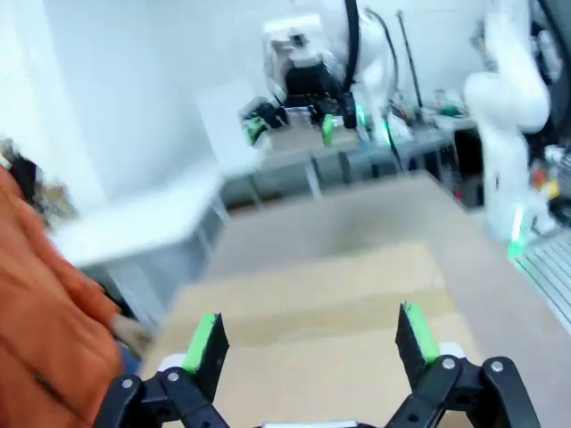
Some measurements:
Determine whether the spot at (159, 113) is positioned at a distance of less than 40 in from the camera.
No.
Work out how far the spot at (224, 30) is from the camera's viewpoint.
About 239.8 cm.
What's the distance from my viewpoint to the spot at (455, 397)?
About 8.3 cm.
